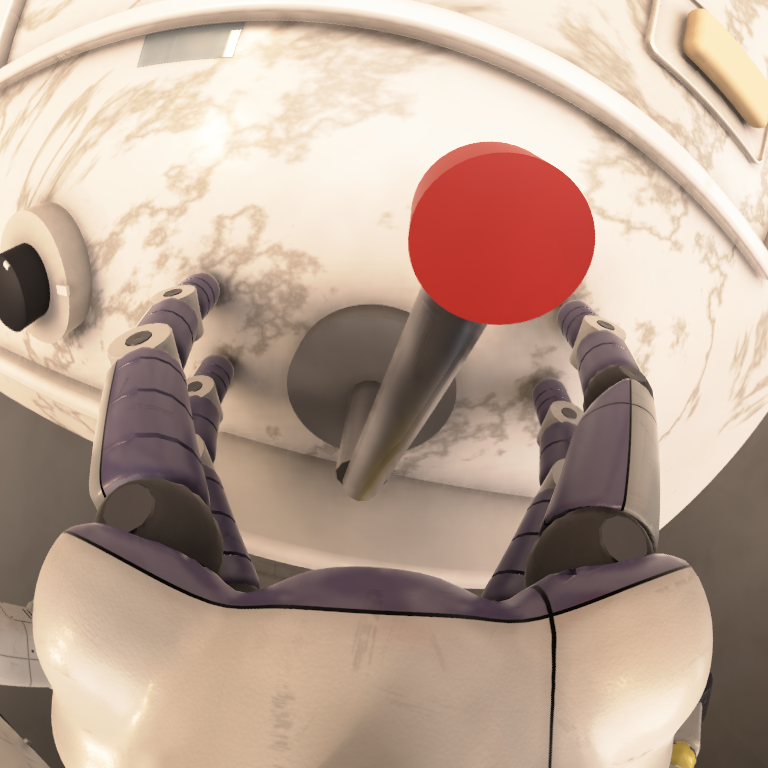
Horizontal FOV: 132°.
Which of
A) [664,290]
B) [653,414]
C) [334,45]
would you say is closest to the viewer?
[653,414]

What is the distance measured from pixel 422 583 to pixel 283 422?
0.230 meters

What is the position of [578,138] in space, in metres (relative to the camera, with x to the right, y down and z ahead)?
(0.110, -0.138, 0.129)

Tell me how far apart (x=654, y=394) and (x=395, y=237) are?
25.5 cm

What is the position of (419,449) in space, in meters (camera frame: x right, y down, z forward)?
(0.029, 0.053, 0.268)

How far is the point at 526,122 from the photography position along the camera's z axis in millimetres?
129

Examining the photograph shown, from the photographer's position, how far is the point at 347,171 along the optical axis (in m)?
0.153

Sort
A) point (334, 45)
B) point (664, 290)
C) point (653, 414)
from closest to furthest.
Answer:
1. point (653, 414)
2. point (334, 45)
3. point (664, 290)

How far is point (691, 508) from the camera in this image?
71.62 inches

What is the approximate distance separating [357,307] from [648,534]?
0.179m

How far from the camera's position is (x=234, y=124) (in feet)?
0.438

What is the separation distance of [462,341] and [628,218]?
18.3 cm

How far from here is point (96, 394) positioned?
242 mm

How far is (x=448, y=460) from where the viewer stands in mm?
275

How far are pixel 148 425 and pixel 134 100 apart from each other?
22.0 cm

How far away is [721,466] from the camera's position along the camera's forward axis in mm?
293

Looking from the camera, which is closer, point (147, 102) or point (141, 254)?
point (147, 102)

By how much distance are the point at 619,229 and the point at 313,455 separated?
28.8 centimetres

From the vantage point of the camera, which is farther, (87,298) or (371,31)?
(87,298)

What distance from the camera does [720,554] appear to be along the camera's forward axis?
1367mm

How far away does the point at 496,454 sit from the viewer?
0.884 ft

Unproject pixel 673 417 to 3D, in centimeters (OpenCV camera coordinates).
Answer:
(28.7, 3.3, 24.2)
